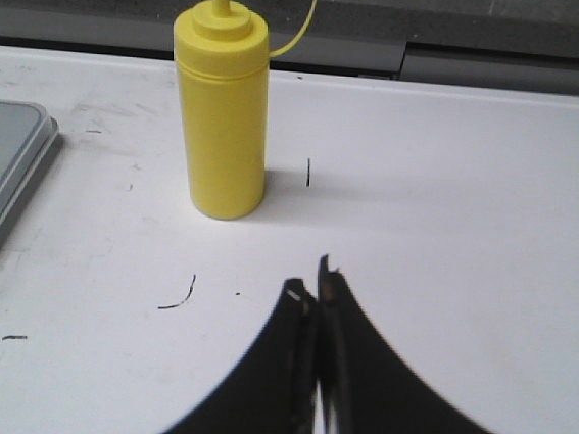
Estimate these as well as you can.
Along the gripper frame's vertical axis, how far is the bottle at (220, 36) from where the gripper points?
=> up 4.3 cm
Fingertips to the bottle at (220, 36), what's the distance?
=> 23.6 cm
